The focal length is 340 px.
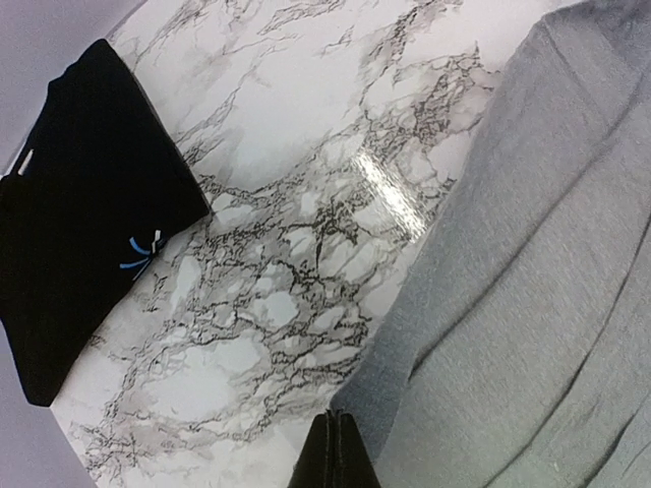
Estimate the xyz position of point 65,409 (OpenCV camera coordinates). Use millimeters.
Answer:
(-268, 159, 248)

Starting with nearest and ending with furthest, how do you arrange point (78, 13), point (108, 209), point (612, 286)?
point (612, 286), point (108, 209), point (78, 13)

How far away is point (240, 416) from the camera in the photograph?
0.213 meters

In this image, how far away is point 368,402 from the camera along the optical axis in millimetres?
195

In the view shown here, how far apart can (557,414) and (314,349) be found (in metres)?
0.168

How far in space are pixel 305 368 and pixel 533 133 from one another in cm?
20.7

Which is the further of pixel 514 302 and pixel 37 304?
pixel 37 304

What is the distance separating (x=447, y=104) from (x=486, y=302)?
12.7cm

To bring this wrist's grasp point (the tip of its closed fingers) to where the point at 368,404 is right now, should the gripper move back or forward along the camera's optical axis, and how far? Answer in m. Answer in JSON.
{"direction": "forward", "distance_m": 0.102}

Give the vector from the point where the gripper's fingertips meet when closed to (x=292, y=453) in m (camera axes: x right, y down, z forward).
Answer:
(-0.028, 0.085, 0.112)

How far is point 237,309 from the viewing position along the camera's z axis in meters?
0.217

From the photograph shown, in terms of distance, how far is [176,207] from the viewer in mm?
200

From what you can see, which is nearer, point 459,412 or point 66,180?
point 459,412

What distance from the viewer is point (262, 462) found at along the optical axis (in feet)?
0.684

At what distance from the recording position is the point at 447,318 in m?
0.191

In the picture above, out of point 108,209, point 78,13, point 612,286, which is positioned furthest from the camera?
point 78,13

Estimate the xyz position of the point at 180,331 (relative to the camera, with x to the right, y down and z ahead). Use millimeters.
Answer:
(-108, 58, 224)

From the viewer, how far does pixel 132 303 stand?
0.233 m

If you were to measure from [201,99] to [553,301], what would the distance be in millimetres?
283

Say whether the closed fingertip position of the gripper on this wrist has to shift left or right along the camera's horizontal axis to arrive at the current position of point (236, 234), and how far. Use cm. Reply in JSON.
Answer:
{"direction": "left", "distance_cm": 6.4}

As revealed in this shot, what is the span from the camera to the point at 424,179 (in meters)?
0.200

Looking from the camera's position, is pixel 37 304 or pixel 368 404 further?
pixel 37 304

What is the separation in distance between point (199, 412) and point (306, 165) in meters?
0.190

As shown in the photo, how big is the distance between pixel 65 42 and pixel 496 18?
42.5 cm

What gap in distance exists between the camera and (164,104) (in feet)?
0.784

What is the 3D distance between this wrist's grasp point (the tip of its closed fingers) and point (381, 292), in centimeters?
11.5

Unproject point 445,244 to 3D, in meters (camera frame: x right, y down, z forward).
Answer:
(0.066, -0.004, 0.194)
